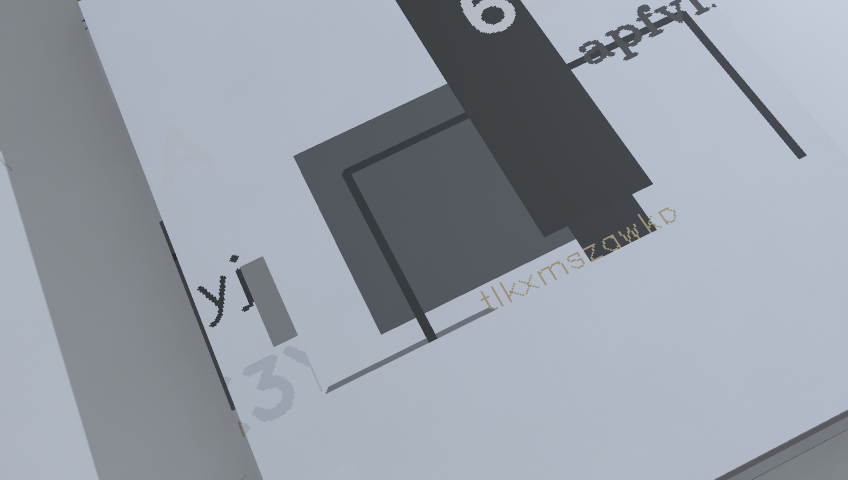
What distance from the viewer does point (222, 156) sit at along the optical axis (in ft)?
0.739

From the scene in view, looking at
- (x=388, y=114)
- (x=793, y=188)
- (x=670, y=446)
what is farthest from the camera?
(x=388, y=114)

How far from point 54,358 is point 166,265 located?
0.105 ft

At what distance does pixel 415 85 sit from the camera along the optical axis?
0.227 meters

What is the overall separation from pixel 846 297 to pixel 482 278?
2.69 inches

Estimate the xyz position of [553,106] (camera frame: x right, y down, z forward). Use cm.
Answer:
(2.8, -2.9, 21.9)

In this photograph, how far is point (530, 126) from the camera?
21.7 cm

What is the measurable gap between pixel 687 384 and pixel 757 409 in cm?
1.3

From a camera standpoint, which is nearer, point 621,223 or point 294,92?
point 621,223

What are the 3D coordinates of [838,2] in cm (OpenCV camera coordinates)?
(10.0, -5.7, 24.3)

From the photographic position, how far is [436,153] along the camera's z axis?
0.713 feet

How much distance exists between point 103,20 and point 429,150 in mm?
94

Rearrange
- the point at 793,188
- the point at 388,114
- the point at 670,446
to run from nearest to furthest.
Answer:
the point at 670,446, the point at 793,188, the point at 388,114

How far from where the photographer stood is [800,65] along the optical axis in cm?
23.6

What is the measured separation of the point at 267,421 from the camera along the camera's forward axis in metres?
0.193

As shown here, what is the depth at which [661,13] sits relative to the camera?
0.227 m

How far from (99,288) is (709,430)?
139 millimetres

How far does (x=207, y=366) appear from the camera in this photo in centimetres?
22.1

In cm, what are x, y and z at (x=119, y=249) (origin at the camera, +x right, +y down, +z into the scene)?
(-7.2, 0.2, 23.9)

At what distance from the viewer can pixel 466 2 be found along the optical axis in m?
0.236

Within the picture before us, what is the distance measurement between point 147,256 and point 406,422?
0.274 ft

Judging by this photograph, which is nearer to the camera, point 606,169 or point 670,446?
point 670,446
